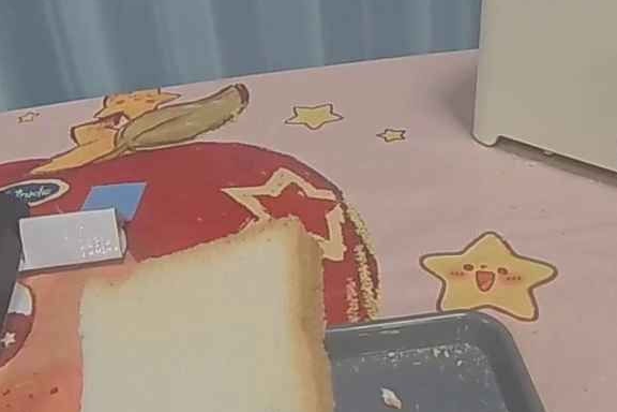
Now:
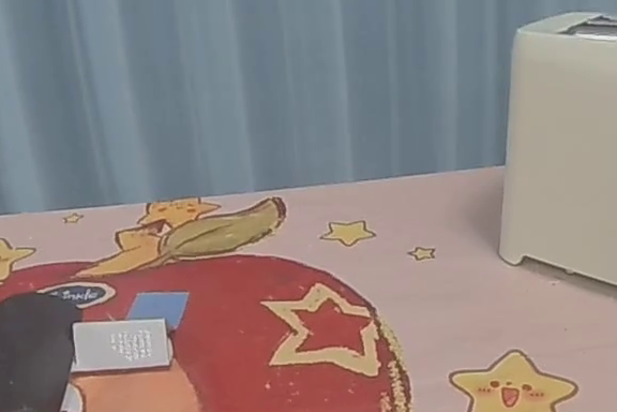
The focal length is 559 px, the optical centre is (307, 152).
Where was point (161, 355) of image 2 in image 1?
[114, 248]
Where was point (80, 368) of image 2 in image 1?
[29, 266]
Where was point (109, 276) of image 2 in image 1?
[63, 171]
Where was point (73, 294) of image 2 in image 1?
[25, 192]
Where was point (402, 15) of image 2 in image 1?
out of view
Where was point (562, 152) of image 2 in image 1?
[541, 23]
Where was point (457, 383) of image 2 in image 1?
[429, 267]
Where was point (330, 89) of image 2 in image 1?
out of view
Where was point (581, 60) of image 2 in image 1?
out of view
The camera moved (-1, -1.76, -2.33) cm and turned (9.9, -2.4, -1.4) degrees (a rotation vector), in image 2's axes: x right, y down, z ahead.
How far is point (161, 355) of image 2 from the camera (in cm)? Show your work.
Match in image 1: (114, 248)
Lens distortion: too large to triangulate
Depth: about 29.5 cm
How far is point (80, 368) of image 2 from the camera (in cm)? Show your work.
Match in image 1: (29, 266)
Lens distortion: too large to triangulate
Depth: about 29.1 cm
